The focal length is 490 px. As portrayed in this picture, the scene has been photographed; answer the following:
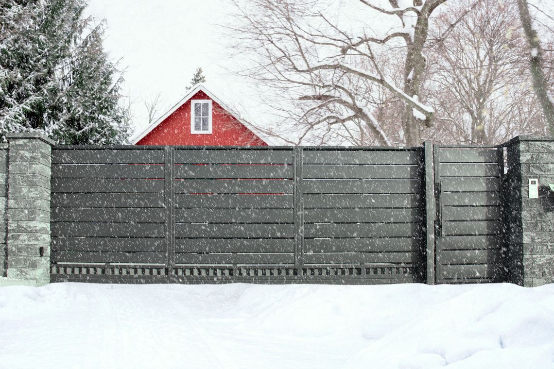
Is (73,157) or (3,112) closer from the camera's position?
(73,157)

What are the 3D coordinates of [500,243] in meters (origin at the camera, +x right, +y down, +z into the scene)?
(2.91, 0.76, 6.38)

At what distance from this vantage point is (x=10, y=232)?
598cm

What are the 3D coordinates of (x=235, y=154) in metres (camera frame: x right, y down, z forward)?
(-0.54, -0.39, 6.34)

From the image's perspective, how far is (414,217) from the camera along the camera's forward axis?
20.7ft

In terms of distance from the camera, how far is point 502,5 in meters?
14.3

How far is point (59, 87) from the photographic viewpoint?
16.5 m

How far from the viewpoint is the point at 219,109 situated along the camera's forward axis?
16516 mm

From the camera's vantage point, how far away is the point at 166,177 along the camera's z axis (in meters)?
6.29

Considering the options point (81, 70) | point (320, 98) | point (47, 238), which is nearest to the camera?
point (47, 238)

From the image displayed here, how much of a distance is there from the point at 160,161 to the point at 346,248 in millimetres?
2645

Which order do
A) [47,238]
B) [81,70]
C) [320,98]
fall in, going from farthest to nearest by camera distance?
[81,70] → [320,98] → [47,238]

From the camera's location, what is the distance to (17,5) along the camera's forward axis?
1519 centimetres

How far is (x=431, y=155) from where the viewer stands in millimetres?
6312

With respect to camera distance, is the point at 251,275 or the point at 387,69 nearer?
the point at 251,275

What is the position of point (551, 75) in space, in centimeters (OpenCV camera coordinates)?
(685, -272, 1221)

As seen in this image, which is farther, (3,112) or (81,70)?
(81,70)

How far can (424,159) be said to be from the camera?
6.35 m

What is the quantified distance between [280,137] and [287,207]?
7.21m

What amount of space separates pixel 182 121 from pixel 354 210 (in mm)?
11468

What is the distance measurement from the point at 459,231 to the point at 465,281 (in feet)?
2.12

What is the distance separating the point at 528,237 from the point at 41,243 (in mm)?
6052

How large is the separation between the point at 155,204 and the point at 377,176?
2888 millimetres
